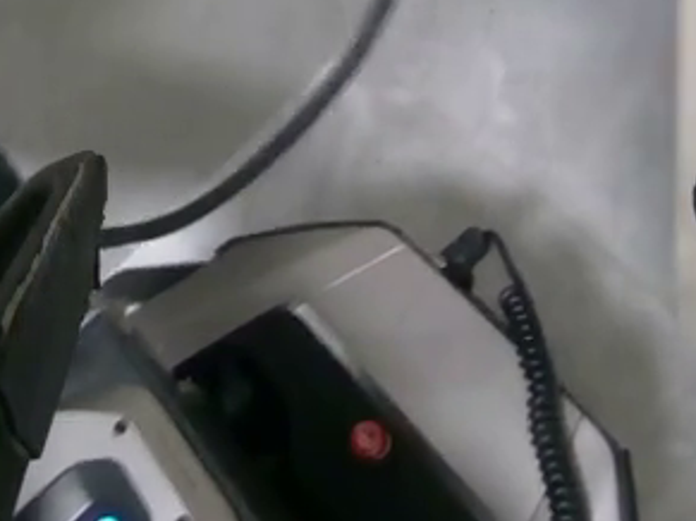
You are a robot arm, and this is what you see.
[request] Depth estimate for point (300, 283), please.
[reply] roughly 33.0 inches
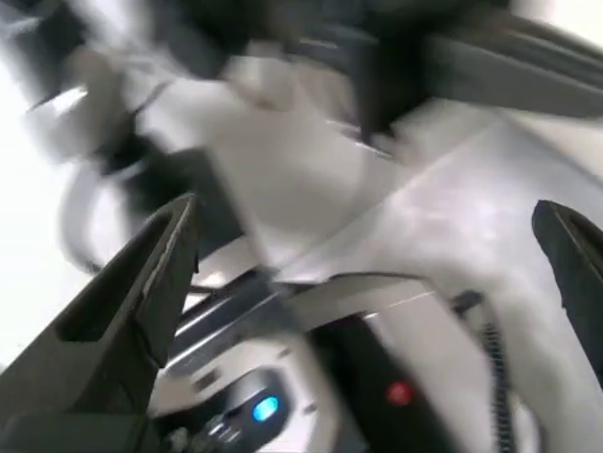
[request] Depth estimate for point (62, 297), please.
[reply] roughly 39.5 inches
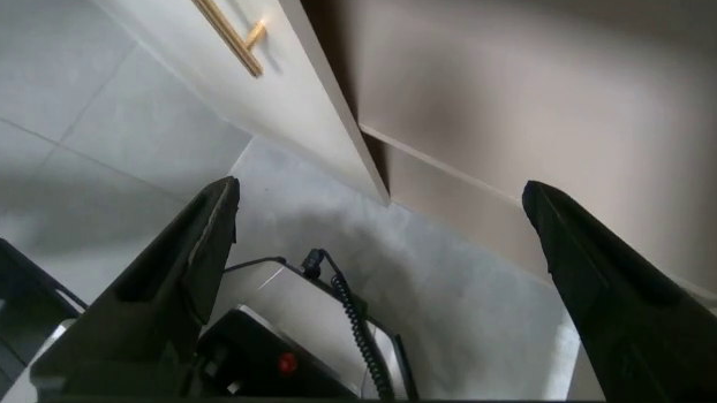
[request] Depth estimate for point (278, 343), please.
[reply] roughly 31.6 inches
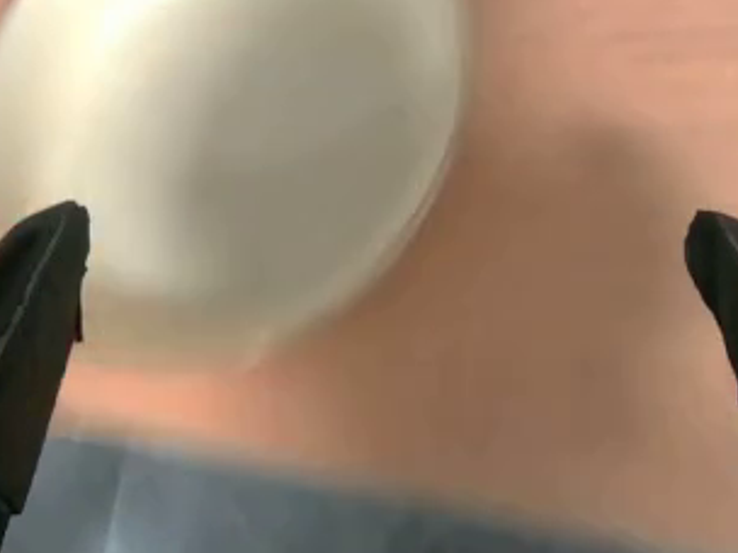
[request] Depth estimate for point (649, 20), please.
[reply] roughly 7.5 inches
